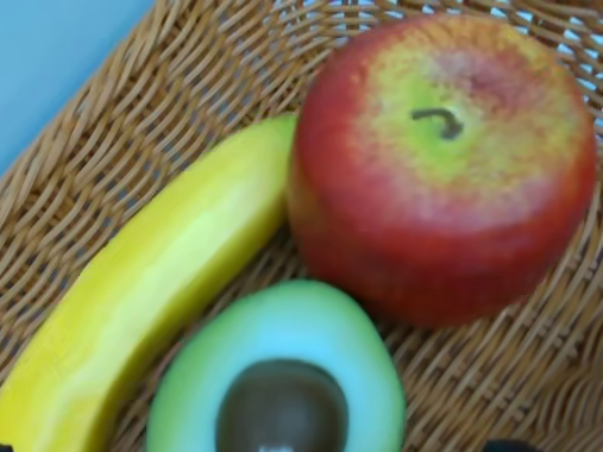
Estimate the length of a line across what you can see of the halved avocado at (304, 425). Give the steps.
True size ≈ 6.2 cm
Opposite edges: (148, 425), (403, 425)
Apparent size = 403 - 148 = 255 px
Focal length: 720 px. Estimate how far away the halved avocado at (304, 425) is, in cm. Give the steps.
Distance from the camera = focal length * true size / apparent size = 720 * 6.2 / 255 = 17.5 cm
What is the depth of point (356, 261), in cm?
17.4
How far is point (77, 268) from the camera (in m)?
0.226
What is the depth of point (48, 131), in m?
0.210
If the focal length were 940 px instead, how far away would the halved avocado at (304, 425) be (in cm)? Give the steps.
Distance from the camera = focal length * true size / apparent size = 940 * 6.2 / 255 = 22.9 cm
